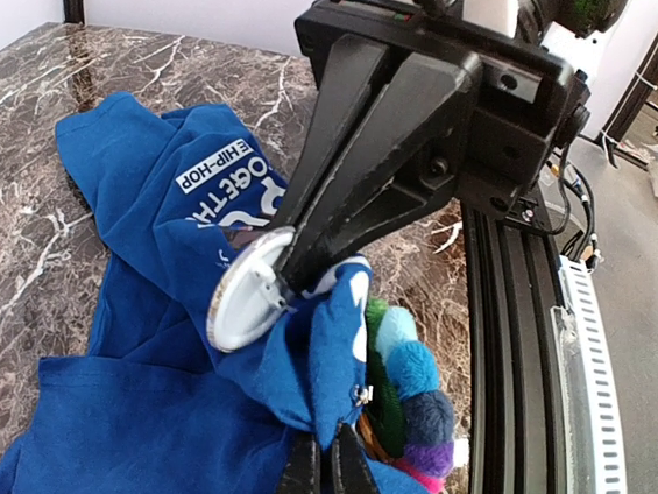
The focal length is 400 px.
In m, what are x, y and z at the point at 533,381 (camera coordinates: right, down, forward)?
(0.162, 0.106, 0.275)

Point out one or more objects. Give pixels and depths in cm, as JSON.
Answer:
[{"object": "thin white disc", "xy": [246, 302], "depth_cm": 10.9}]

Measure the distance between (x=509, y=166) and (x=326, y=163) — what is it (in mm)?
69

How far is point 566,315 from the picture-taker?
0.320 m

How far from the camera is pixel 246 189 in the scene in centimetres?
27.7

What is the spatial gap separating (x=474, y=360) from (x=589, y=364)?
0.400 feet

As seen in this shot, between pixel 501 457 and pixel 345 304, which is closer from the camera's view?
pixel 345 304

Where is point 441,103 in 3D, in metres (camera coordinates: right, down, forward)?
(0.032, -0.040, 0.104)

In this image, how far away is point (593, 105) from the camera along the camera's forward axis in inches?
21.80

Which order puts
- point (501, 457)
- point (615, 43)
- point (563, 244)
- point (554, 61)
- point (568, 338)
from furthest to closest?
point (615, 43) → point (563, 244) → point (568, 338) → point (501, 457) → point (554, 61)

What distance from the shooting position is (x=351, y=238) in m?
0.130

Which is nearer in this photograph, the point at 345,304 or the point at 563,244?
the point at 345,304

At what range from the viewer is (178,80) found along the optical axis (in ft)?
1.427

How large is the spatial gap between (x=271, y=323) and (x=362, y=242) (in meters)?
0.042

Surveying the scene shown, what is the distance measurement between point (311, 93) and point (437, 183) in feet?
1.220

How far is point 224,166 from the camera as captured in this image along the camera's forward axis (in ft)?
0.912

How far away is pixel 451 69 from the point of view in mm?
104

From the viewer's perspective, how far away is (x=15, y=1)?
1.365 ft
